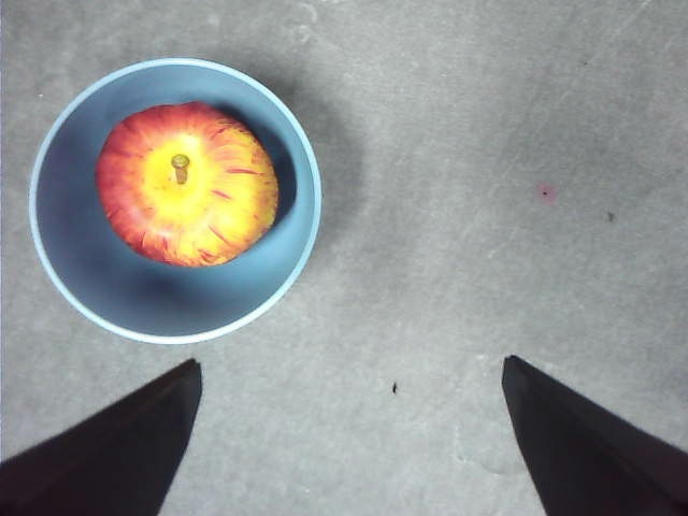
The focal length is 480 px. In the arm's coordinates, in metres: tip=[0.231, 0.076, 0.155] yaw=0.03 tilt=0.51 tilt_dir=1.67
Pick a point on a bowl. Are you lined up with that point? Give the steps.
Bowl: at (66, 270)
Going straight down, the gripper lands at: (360, 348)
Gap right in the picture ≈ -0.121 m
Gap up in the picture ≈ 0.033 m
Picture right, in the arm's axes = (cos(yaw), sin(yaw)) = (cos(0.03), sin(0.03)) = (1.000, 0.030)
Picture up, in the arm's axes = (-sin(yaw), cos(yaw)) = (-0.030, 1.000)
Move = gap right × picture right + gap up × picture up = -0.121 × (1.000, 0.030) + 0.033 × (-0.030, 1.000) = (-0.122, 0.029) m
Target = tip + move = (0.231, 0.076) + (-0.122, 0.029) = (0.109, 0.105) m
Distance to move = √((-0.122)² + 0.029²) = 0.125 m
Lined up (within 0.02 m)? 0.125 ≥ 0.02, so no
